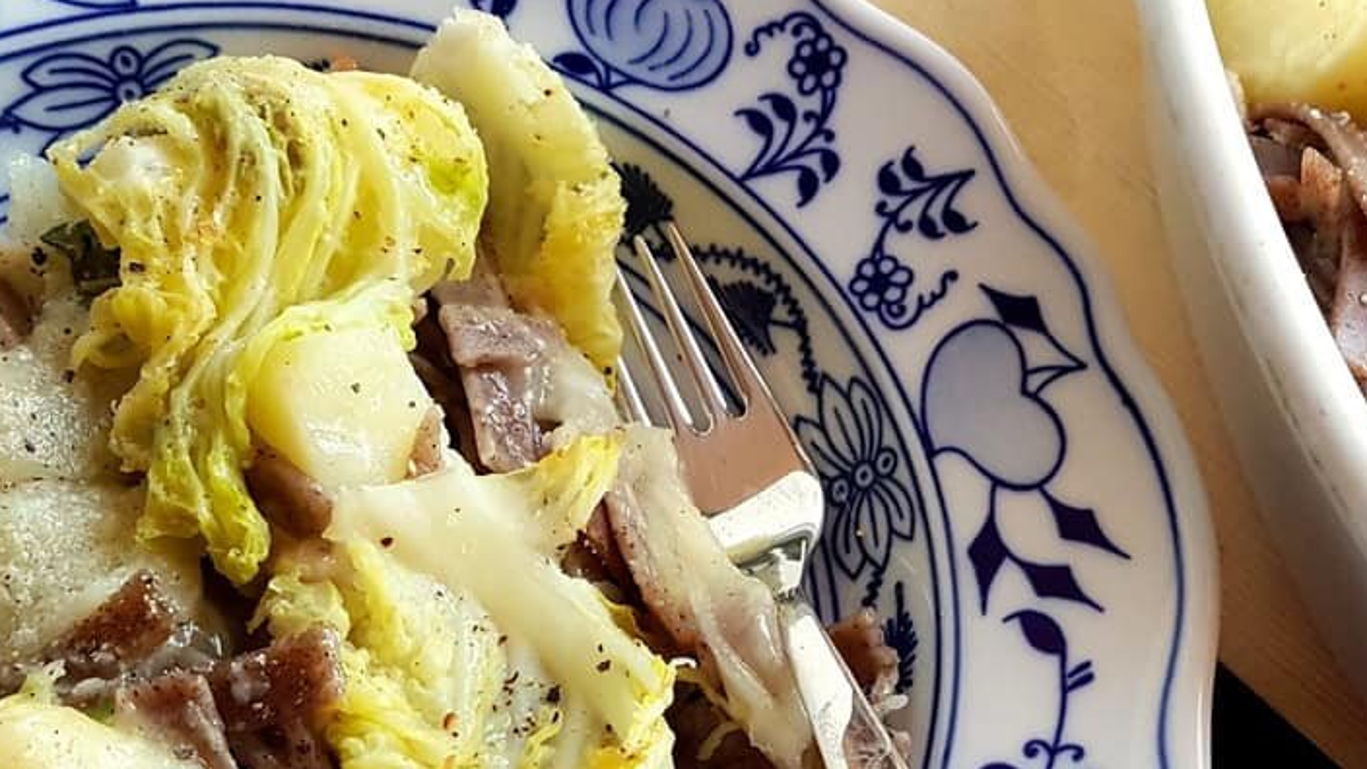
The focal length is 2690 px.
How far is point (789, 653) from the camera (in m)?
0.343
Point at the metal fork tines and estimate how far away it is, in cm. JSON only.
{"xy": [717, 422], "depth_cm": 36.7}
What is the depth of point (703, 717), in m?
0.352
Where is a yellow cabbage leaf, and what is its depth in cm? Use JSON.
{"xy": [482, 717], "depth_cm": 33.3}
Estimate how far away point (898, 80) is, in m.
0.378
